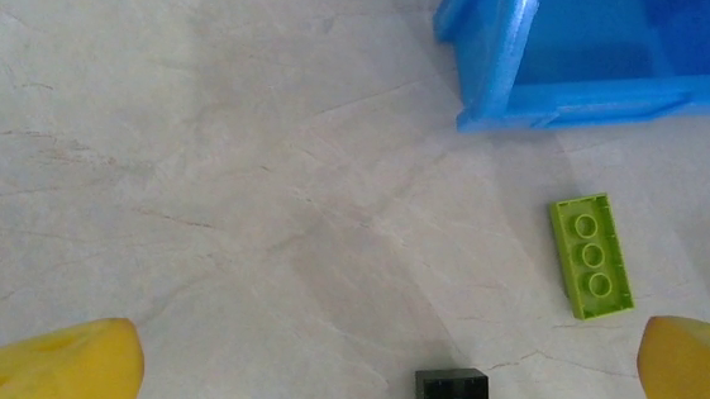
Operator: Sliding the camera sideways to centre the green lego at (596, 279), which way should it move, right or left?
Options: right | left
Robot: right
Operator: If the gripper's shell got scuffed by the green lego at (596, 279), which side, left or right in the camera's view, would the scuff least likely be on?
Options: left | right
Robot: left
